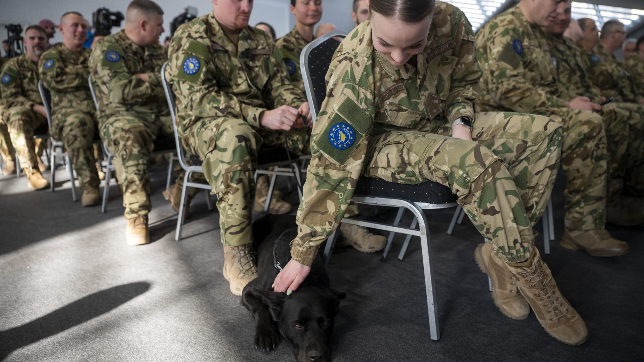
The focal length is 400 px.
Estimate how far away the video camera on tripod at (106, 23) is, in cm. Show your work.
Edge pixels: (92, 19), (124, 19)
Actual size: about 32.1 cm
Size in pixels = 124 - 92 = 32 px
Distance = focal length * actual size / size in pixels = 400 * 32.1 / 32 = 401.2 cm
